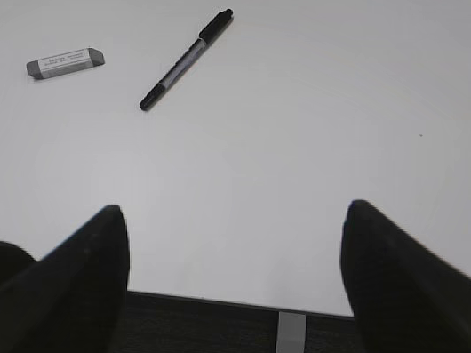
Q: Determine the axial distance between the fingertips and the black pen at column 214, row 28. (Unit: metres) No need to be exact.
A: 0.33 m
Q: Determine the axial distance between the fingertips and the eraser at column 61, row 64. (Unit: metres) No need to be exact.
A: 0.29 m
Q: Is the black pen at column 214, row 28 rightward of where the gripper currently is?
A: Nope
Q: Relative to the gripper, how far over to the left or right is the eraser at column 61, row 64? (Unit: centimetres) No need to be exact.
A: 15 cm to the left
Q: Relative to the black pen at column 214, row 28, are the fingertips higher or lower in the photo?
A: Lower
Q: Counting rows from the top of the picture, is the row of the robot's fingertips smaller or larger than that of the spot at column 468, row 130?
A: Larger
